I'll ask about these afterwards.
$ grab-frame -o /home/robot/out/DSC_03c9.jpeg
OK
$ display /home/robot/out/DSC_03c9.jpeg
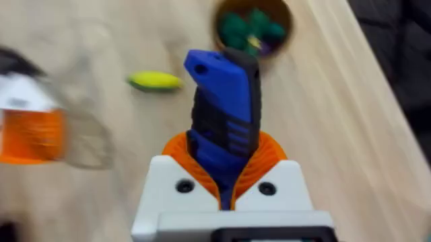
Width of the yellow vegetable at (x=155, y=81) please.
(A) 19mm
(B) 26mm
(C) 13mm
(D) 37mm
(D)
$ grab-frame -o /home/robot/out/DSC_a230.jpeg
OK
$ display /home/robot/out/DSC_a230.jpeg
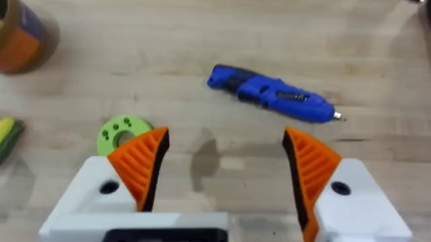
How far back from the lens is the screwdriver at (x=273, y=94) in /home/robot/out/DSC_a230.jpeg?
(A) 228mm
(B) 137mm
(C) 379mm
(C)
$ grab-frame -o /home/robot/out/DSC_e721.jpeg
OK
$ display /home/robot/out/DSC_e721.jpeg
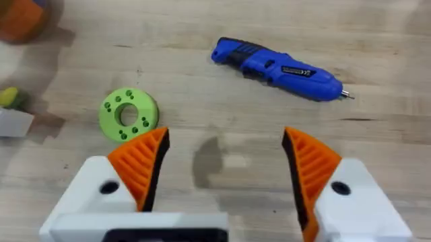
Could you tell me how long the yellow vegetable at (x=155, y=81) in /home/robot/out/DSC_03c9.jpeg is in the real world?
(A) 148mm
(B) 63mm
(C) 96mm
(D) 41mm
(C)
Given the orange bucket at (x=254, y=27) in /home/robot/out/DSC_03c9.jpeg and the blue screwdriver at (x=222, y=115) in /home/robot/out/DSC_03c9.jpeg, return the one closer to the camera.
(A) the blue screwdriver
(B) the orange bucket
(A)
